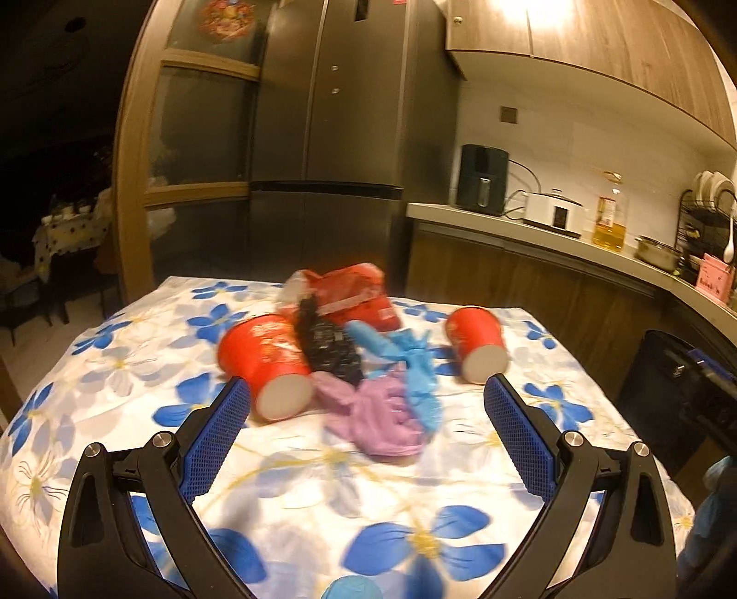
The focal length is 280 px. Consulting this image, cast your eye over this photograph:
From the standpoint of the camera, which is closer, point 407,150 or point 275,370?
point 275,370

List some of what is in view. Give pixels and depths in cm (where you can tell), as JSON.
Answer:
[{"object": "flowered tablecloth", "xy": [286, 479], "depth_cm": 16.2}, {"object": "red plastic wrapper", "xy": [355, 295], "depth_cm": 33.1}, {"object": "red paper cup", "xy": [265, 362], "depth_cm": 21.0}, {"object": "blue glove", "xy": [406, 360]}, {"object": "purple glove", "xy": [383, 422], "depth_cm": 19.6}, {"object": "crumpled black bag", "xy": [330, 348], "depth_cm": 24.6}]

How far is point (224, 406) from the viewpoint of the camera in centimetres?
8.6

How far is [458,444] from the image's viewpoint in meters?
0.209

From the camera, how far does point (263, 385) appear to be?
0.636ft

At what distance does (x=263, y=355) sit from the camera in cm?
21.6

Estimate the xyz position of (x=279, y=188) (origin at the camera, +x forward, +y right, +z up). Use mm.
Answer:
(1044, -349, 453)

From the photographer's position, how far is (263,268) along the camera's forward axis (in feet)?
3.988

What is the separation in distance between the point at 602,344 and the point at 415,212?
80.4 cm

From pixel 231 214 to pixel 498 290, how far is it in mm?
1181

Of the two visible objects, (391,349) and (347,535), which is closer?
(347,535)

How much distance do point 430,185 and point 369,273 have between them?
890 millimetres

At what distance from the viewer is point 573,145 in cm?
95.2

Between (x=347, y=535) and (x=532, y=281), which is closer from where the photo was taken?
(x=347, y=535)

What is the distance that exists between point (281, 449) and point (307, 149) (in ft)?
3.269

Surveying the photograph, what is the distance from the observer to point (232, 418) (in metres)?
0.092

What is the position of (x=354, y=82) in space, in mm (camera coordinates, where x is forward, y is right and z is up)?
(744, -39, 732)

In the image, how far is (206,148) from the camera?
3.173 ft
